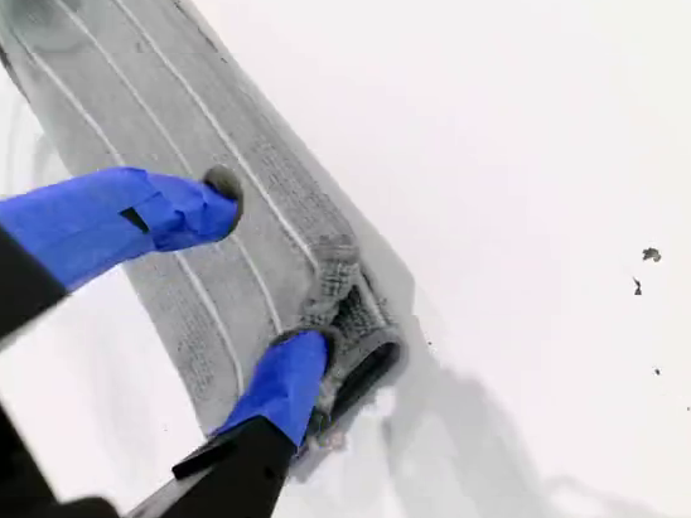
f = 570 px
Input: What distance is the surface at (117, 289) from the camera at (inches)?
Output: 10.5 in
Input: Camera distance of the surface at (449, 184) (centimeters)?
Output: 16.3 cm
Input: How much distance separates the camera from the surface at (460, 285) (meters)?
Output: 0.162 m
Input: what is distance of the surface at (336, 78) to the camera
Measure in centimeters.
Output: 18.5 cm
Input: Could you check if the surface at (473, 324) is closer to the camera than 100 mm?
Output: no
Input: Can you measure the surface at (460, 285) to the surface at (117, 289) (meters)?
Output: 0.173 m
